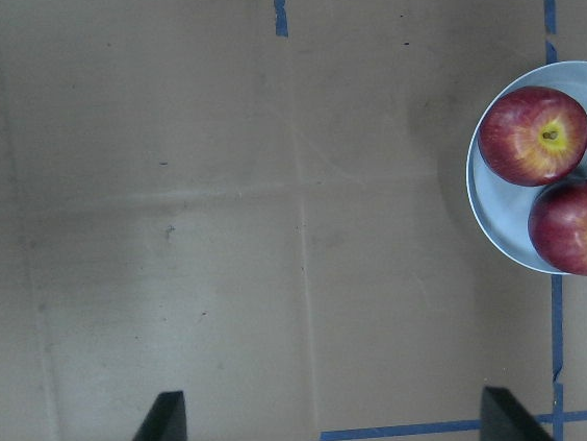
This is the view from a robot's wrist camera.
> Give me the direct distance from the plate at (495, 221) to the surface at (81, 310). Roughly is fine.
I get 38 centimetres.
> How far back from the lens is the surface at (392, 375)? Roughly is fine.
45 centimetres.
> what depth is the plate at (495, 221) at
Roughly is fine.
The camera is 42 centimetres from the plate at (495, 221).
> The surface at (81, 310) is how far from the camera? Roughly is fine.
44 centimetres.
> Any idea how far the surface at (268, 80) is from the surface at (556, 308)? Roughly is fine.
Roughly 33 centimetres in a straight line.
